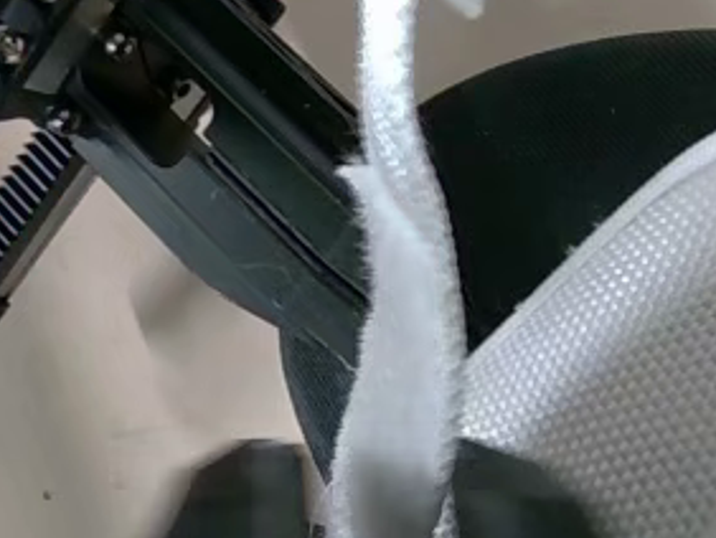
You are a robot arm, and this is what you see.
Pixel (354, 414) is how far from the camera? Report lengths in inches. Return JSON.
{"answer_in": 3.5}
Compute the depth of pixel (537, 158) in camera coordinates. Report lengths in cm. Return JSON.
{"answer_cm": 14.4}
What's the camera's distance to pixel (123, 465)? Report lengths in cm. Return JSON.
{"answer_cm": 18.9}
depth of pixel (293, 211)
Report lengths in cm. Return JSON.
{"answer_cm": 13.2}
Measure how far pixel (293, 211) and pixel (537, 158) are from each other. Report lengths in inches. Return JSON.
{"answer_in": 1.4}
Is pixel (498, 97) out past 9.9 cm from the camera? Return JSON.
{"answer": true}
